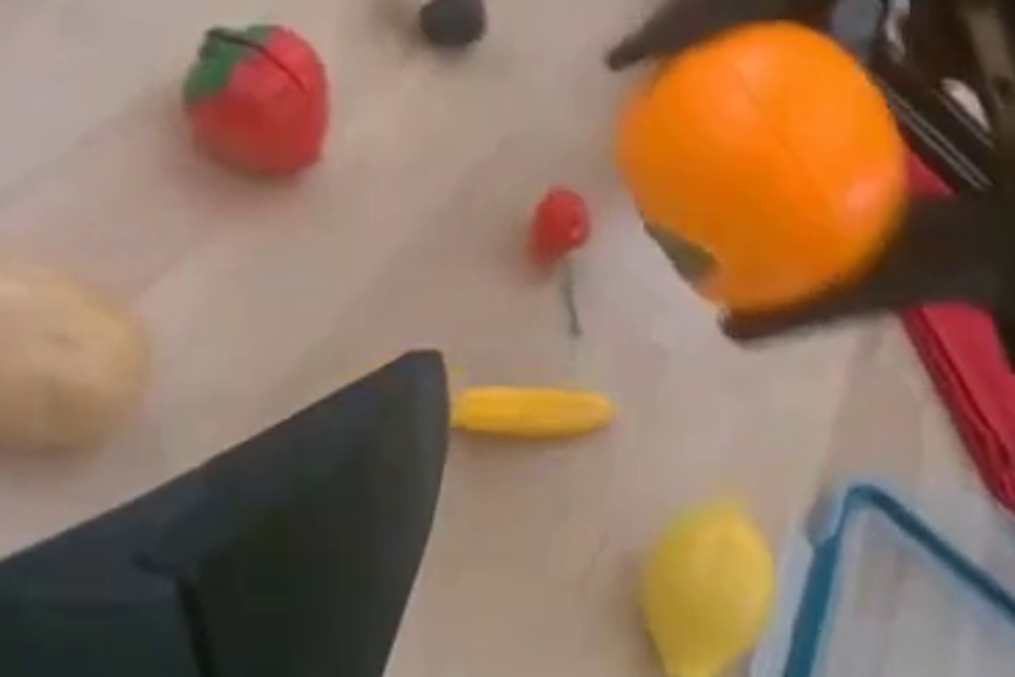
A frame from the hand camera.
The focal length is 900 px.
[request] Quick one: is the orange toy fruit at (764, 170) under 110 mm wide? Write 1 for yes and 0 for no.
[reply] 1
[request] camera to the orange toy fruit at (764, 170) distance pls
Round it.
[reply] 0.15 m
